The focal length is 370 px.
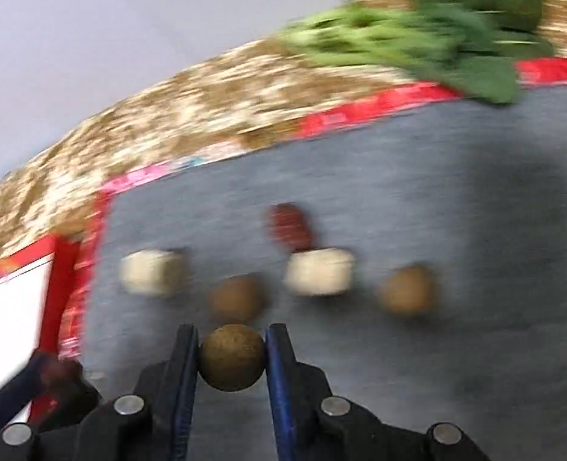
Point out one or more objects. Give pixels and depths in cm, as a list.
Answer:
- round brown fruit [232, 357]: 10.4 cm

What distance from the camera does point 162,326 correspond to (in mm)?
212

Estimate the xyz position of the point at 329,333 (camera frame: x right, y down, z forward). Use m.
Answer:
(0.023, 0.049, 0.172)

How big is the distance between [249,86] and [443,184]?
6.82 inches

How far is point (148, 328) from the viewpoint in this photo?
0.708 ft

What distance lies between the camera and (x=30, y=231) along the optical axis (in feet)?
1.19

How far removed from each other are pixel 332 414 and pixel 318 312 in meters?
0.11

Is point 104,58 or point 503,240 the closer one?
point 503,240

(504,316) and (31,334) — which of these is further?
(31,334)

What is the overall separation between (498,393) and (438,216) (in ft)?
0.28

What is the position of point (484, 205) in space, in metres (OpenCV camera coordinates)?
(0.098, -0.013, 0.160)

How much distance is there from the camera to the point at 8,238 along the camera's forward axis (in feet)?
1.27

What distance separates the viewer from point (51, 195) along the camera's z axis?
36.3 cm

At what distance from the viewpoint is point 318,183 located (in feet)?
0.68

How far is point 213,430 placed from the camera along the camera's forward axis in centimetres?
17.2

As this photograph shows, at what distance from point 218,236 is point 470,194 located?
0.478ft

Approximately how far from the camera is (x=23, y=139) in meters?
0.44

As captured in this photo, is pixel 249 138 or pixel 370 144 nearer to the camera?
pixel 370 144
